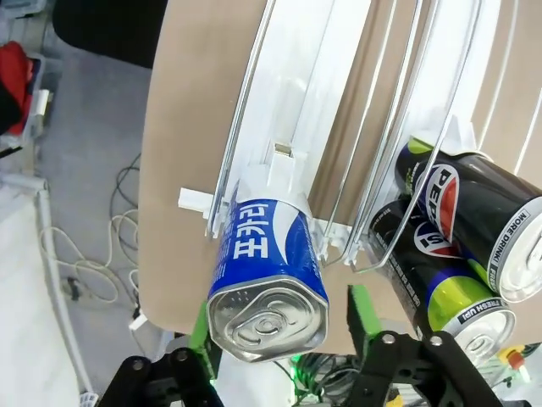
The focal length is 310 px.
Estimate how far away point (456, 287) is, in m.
0.14
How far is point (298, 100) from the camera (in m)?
0.21
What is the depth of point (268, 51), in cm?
19.4
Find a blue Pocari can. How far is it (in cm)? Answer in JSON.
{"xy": [268, 304], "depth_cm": 11.4}
